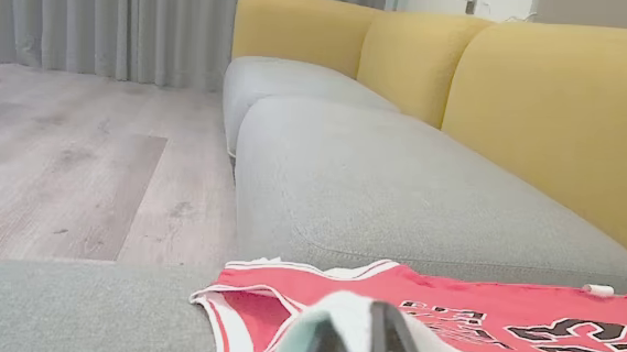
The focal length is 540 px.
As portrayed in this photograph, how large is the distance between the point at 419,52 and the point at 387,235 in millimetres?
1420

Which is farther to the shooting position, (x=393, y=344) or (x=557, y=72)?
(x=557, y=72)

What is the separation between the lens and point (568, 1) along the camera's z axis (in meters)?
1.67

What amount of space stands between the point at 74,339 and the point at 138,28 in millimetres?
3502

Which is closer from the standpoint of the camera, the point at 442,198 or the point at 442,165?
the point at 442,198

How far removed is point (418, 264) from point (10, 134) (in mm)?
1885

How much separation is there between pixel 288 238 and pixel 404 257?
151 mm

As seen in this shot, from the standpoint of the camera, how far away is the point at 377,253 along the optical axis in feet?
2.08

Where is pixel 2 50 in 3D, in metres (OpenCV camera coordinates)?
(-1.837, -0.731, 3.491)

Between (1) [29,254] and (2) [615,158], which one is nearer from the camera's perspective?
(2) [615,158]

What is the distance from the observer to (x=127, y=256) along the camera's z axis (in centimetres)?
126.2

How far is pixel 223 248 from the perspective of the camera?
1363 mm

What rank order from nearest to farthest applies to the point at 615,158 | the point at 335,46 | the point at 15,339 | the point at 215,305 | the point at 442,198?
the point at 15,339
the point at 215,305
the point at 442,198
the point at 615,158
the point at 335,46

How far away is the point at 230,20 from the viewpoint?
11.834 feet

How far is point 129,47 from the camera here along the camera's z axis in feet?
11.74

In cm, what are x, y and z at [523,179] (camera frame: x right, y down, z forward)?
(43.1, 0.6, 108.5)

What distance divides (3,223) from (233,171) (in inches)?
33.55

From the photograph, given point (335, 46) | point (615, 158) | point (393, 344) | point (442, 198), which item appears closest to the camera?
point (393, 344)

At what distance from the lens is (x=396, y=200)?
0.75 metres

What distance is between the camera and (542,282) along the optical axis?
665mm

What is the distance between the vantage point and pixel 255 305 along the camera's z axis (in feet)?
1.19

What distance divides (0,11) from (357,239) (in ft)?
11.48

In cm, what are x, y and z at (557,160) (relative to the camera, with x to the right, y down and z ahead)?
(49.7, -3.5, 108.2)
